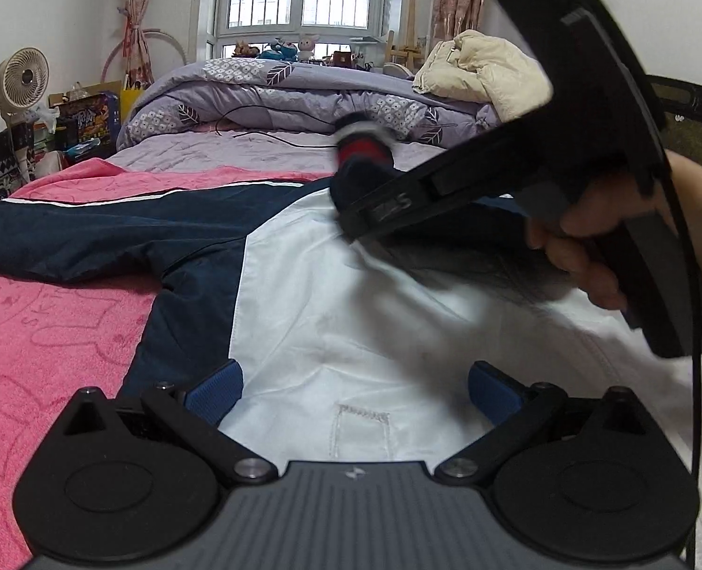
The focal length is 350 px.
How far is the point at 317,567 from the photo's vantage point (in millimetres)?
38

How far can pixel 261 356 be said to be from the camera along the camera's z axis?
0.471 feet

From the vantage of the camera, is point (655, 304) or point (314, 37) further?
point (314, 37)

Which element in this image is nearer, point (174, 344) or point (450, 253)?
point (174, 344)

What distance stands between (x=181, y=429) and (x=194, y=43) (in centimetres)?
271.4

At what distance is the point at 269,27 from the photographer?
8.074ft

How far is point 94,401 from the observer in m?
0.07

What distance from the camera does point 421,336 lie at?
164 mm

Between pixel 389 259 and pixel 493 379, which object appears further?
pixel 389 259

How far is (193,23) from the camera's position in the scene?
5.877ft

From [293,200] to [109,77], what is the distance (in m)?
2.65

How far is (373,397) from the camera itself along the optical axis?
127mm

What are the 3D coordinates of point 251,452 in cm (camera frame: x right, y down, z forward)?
(-2.1, 3.5, 6.6)

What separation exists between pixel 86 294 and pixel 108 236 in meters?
0.05

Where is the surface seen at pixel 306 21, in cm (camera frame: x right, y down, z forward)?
(-41.1, -236.8, 251.0)

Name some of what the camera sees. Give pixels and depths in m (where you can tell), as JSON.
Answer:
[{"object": "fan", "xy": [20, 80]}, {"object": "pink blanket", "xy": [50, 334]}, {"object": "cream padded coat", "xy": [484, 75], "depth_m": 0.880}, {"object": "rolled purple quilt", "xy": [286, 99], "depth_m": 0.896}, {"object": "black cable", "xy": [272, 136]}]

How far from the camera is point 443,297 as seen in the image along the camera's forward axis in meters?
0.19

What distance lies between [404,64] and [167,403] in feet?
8.60
